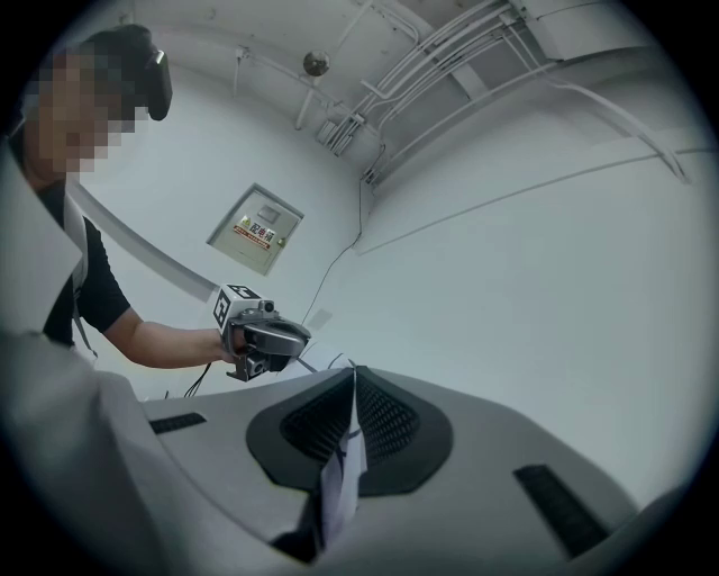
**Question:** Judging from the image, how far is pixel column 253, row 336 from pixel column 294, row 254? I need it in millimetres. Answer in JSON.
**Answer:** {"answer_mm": 1090}

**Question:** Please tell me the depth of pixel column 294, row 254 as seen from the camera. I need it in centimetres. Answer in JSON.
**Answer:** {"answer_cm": 121.3}

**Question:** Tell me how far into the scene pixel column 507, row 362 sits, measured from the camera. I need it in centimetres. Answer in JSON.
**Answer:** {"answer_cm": 30.2}

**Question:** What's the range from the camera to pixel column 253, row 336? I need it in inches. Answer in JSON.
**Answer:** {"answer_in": 8.7}

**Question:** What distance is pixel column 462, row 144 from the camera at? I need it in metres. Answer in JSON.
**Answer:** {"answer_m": 0.869}

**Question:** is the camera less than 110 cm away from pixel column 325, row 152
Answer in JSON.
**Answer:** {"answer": false}

